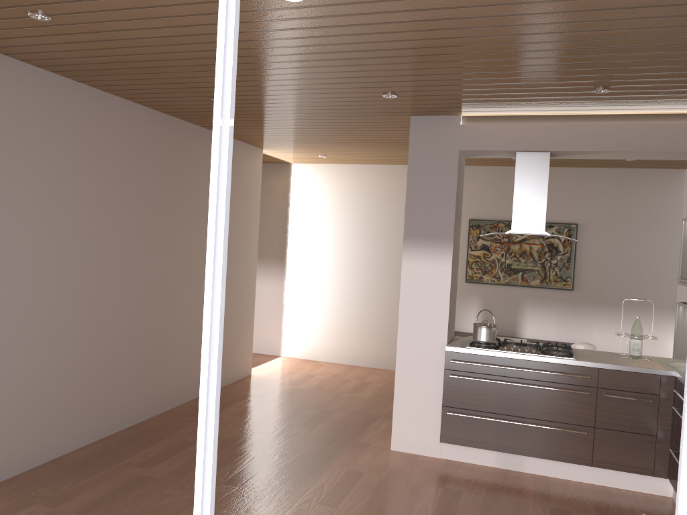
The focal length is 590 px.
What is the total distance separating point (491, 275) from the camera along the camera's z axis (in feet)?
24.3

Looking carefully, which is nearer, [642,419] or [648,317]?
[642,419]

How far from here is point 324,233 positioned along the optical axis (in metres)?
8.12

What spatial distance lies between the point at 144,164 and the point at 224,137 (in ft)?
12.6

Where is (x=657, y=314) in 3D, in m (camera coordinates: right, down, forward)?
(3.61, 0.65, 6.85)

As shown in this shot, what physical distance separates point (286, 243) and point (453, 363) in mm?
4190

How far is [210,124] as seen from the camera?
5.62 metres

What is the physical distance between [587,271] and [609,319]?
2.00 ft

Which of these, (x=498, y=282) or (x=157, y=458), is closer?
(x=157, y=458)

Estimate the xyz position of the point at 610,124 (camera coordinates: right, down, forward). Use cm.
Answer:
(193, -96, 429)

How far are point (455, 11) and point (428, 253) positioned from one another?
7.83 ft

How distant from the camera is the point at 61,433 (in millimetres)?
4307

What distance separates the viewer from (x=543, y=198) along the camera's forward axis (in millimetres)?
4508

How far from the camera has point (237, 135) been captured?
6191 millimetres

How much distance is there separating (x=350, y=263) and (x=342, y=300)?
1.68 ft

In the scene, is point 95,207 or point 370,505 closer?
point 370,505

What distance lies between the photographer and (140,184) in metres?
4.97

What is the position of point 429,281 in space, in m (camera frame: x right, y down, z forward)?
(0.68, 0.19, 4.72)

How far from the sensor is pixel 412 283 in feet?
15.6

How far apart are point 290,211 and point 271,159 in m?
0.76

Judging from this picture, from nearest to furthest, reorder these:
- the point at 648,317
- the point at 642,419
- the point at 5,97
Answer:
the point at 5,97 → the point at 642,419 → the point at 648,317

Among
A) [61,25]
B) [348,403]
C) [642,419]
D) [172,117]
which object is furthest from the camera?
[348,403]

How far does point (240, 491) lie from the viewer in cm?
390
